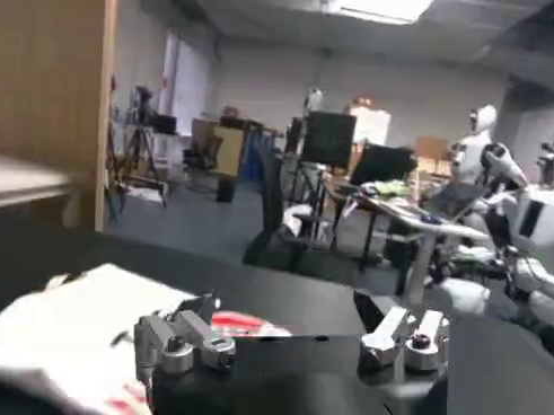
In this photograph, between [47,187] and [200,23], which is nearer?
[47,187]

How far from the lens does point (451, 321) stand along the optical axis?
59.0 centimetres

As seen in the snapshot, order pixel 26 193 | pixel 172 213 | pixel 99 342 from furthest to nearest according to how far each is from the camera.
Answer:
1. pixel 172 213
2. pixel 26 193
3. pixel 99 342

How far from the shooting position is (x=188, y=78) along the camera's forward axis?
6996mm

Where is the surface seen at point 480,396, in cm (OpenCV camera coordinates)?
(22.4, 20.9, 40.4)

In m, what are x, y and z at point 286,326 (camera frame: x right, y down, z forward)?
(0.012, 0.156, 0.481)

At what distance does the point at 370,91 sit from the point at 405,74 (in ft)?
2.219

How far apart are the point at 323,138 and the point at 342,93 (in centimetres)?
494.9

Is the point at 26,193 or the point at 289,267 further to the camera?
the point at 289,267

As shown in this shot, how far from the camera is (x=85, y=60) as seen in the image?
145.7cm

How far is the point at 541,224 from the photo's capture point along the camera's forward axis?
5.238ft

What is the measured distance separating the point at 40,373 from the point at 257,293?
12.85 inches

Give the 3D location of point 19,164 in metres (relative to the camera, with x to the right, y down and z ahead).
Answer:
(-0.946, -0.159, 1.320)

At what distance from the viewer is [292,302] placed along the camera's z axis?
55.9 cm

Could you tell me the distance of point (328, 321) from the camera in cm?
51.6

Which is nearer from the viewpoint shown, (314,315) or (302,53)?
(314,315)

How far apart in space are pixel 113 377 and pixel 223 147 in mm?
6696

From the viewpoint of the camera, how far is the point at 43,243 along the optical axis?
0.606m

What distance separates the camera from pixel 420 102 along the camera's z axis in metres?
6.796

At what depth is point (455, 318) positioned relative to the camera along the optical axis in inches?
23.98

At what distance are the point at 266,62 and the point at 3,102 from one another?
19.912ft

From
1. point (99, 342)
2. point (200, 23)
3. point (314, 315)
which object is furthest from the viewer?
point (200, 23)

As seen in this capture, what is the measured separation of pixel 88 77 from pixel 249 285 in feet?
4.301
